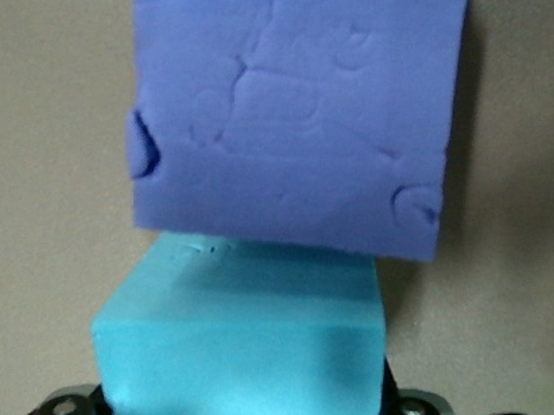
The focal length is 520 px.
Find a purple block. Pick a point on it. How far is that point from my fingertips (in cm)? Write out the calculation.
Where the fingertips would meet: pixel (259, 374), depth: about 16.4 cm
Purple block: pixel (298, 33), depth: about 9.1 cm
Forward = object depth - fingertip depth = 9.1 - 16.4 = -7.3 cm
Right of the fingertips: about 1.1 cm
Down from the fingertips: about -8.7 cm
Total distance = sqrt(forward^2 + right^2 + down^2) = sqrt((-7.3)^2 + 1.1^2 + (-8.7)^2) = 11.4 cm
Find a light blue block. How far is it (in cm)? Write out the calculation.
Position in the image: (241, 349)
Edge pixels: (97, 363), (382, 363)
Apparent span = 382 - 97 = 285 px
Actual span: about 5.8 cm
Distance = focal length * actual span / apparent span = 520 * 5.8 / 285 = 10.6 cm
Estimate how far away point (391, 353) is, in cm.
16.8
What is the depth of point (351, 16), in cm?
8.9
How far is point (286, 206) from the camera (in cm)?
9.8
